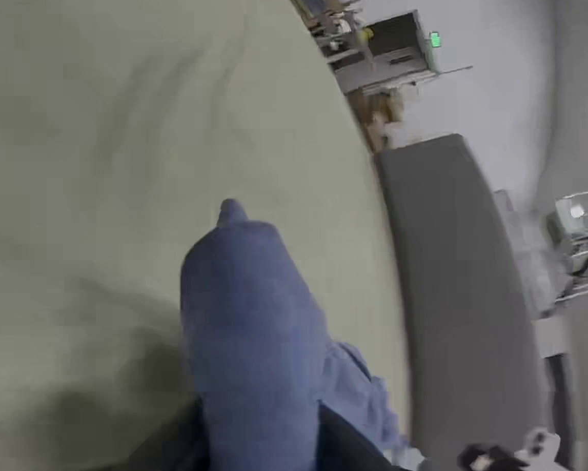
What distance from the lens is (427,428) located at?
0.747 metres

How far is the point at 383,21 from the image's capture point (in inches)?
181.90

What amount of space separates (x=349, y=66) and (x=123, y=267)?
7.725 m

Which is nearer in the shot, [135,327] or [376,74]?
[135,327]

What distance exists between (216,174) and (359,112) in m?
6.165

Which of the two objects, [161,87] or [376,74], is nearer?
[161,87]

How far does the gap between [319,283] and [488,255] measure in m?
0.954

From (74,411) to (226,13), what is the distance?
1.261 ft

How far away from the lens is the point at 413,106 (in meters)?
6.203

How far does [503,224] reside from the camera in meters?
1.007

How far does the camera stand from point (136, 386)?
0.104 m

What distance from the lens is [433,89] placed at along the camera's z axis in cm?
571.5

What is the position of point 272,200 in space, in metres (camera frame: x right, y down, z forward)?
(-0.020, -0.033, 0.275)

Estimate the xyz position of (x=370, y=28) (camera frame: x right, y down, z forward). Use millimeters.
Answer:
(1661, -4237, 4946)

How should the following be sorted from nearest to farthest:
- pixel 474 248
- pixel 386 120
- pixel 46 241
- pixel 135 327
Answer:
pixel 46 241 → pixel 135 327 → pixel 474 248 → pixel 386 120

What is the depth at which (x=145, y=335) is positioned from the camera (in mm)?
117

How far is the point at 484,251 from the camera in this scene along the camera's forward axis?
986mm

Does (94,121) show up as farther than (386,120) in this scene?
No

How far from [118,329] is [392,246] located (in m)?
1.187

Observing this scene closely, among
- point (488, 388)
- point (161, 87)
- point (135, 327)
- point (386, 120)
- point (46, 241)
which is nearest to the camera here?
point (46, 241)

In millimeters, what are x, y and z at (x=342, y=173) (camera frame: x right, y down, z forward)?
(105, -134, 616)

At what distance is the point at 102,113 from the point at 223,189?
0.330 feet

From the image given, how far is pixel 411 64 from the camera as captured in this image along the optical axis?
5733 millimetres
